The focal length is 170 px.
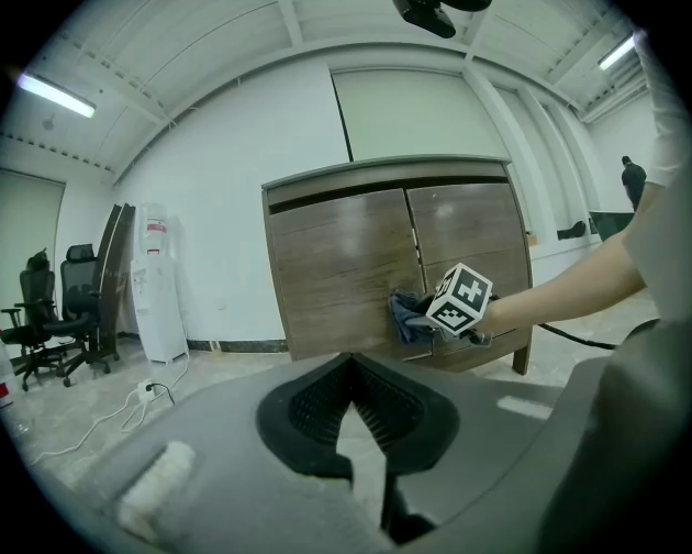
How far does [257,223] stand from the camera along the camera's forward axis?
0.968 meters

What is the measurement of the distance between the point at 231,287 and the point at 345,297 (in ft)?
3.246

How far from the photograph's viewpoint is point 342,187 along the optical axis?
0.390m

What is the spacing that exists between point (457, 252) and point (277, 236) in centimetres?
47.4

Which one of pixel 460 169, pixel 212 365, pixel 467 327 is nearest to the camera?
pixel 467 327

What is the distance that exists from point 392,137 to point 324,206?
1.159m

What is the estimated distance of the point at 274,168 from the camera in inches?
37.06

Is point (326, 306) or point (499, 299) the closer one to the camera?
point (499, 299)

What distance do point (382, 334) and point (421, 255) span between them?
0.223 meters

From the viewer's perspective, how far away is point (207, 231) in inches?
39.29

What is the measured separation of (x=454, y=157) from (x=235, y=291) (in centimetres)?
131.8

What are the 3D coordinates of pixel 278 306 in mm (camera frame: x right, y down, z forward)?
(-180, 78, 418)

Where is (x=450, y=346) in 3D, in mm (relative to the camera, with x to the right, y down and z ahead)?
(288, 194, 392)

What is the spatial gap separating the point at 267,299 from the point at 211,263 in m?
0.538

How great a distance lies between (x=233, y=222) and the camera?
97.9 cm

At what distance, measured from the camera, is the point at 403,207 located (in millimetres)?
385

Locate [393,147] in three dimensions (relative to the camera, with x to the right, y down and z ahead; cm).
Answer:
(36.0, -97.1, 102.1)

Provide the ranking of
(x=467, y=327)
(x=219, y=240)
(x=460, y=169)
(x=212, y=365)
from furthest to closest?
(x=219, y=240) > (x=212, y=365) > (x=460, y=169) > (x=467, y=327)

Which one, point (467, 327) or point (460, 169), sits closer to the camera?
point (467, 327)

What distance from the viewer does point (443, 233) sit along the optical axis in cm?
38.0

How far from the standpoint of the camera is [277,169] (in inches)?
37.02

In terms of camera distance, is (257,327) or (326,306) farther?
(257,327)

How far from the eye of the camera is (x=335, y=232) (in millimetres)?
400
